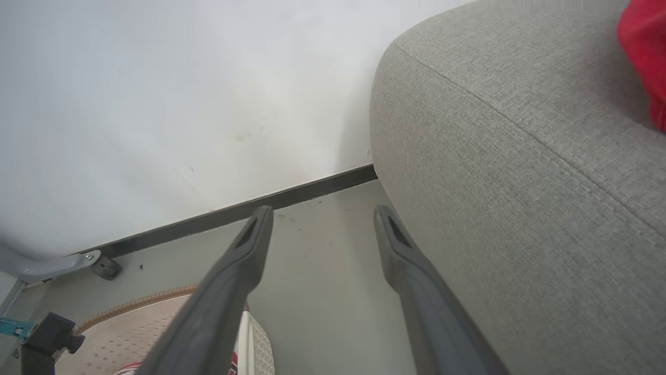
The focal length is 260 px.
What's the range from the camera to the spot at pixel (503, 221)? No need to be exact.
17 cm
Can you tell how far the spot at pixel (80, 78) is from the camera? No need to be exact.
37 cm
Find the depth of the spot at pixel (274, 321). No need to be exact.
45 cm
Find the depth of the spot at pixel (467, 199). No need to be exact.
20 cm
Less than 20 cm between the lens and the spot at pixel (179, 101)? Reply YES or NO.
NO
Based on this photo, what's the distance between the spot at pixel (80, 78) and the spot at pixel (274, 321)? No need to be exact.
49 cm
